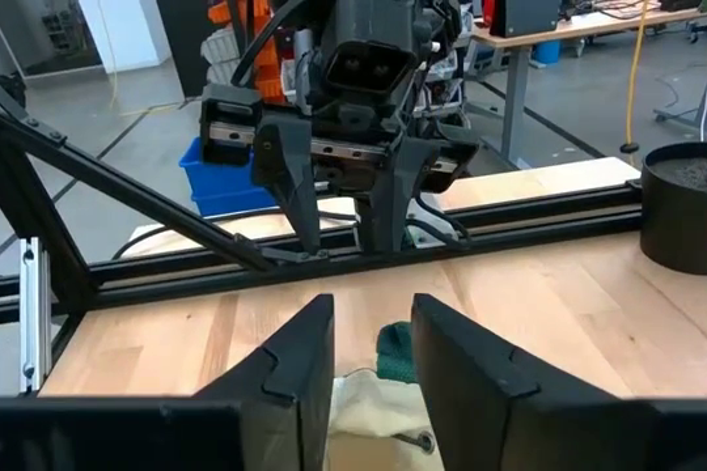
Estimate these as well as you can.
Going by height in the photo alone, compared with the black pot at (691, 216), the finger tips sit lower.
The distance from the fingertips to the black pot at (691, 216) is 42.4 cm.
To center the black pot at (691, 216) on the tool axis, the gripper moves 32.0 cm right and 6.1 cm down.
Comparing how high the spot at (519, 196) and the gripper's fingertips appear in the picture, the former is higher.
